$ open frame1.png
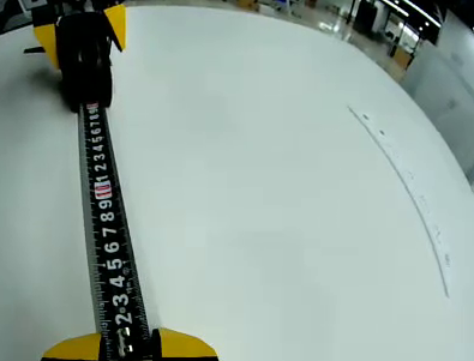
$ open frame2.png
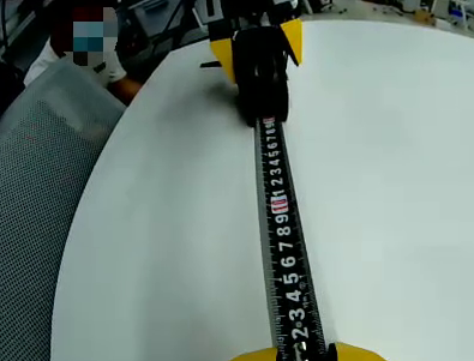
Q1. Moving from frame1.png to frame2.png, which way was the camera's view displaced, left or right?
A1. left

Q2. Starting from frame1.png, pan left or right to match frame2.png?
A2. left

